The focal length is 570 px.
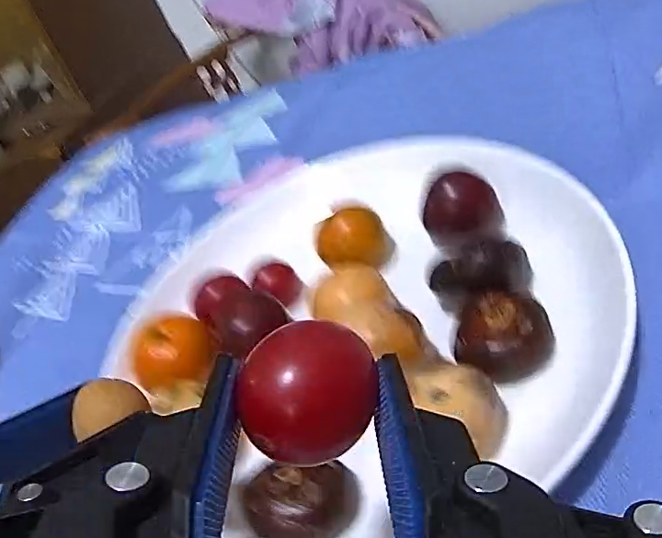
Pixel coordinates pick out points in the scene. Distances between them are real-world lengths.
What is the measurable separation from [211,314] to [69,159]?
3.123 ft

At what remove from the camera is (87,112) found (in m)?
1.13

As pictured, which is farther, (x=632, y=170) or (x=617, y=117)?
(x=617, y=117)

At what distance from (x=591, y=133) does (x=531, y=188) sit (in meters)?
0.10

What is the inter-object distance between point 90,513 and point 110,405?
0.10m

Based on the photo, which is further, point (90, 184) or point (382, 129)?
point (90, 184)

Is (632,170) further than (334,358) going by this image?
Yes

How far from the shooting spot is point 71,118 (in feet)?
3.75

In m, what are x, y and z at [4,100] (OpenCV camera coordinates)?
(-1.032, -0.518, 1.519)

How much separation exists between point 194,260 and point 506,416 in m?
0.21

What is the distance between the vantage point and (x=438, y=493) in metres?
0.08

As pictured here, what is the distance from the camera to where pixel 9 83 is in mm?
1480

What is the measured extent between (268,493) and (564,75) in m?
0.35

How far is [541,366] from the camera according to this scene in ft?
0.73

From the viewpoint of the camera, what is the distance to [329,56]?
1041mm

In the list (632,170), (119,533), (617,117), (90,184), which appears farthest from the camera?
(90,184)

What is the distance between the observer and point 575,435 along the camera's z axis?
0.17m

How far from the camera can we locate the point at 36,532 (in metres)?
0.07

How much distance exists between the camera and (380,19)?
2.905ft

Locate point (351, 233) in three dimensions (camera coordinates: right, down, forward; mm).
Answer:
(11, -18, 291)

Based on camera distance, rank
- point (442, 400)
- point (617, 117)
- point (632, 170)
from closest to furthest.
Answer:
point (442, 400)
point (632, 170)
point (617, 117)

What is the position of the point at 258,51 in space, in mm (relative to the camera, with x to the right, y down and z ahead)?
(-186, -566, 1394)

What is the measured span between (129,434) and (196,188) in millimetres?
357
